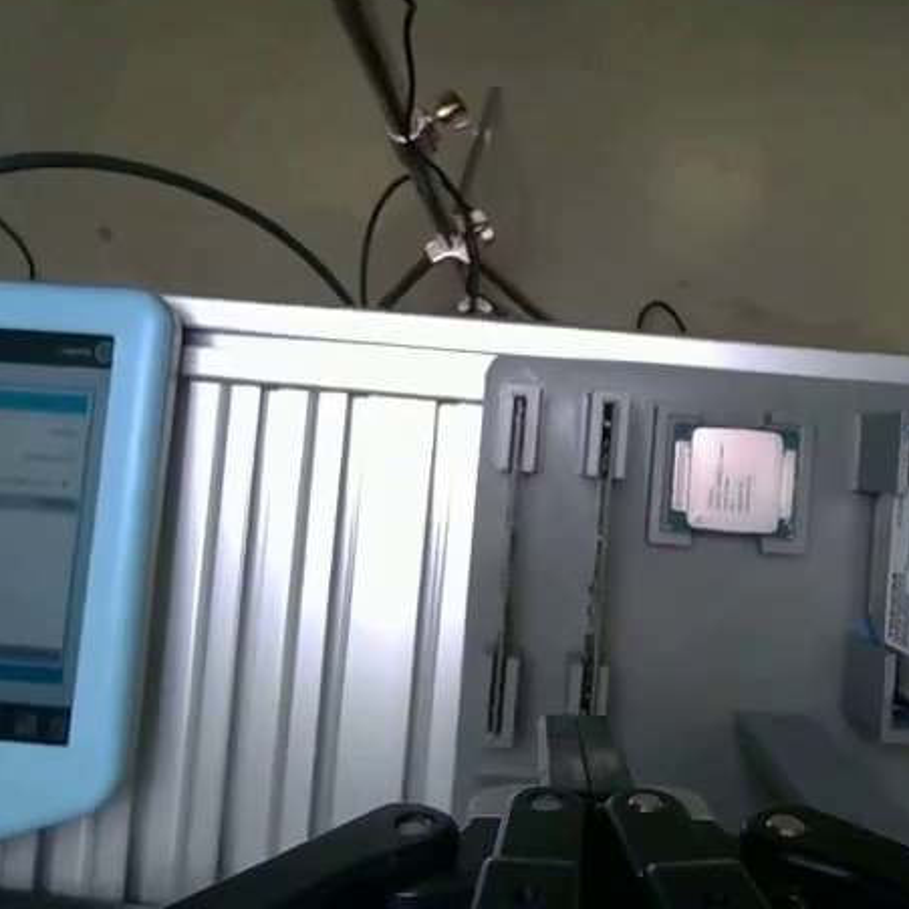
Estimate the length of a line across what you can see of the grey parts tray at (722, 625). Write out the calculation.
True size ≈ 18.6 cm
Edges: (734, 817), (770, 375)
Size in the image = √((770 - 734)² + (817 - 375)²) = 443 px
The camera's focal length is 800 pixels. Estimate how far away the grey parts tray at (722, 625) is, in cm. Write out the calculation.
Depth = focal length · true size / size in the image = 800 · 18.6 / 443 = 33.6 cm
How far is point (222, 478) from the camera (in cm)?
35.2
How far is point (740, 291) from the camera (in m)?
1.184
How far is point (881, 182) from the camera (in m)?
1.191
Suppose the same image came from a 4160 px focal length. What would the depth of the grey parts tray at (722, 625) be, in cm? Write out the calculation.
Depth = focal length · true size / size in the image = 4160 · 18.6 / 443 = 174.7 cm
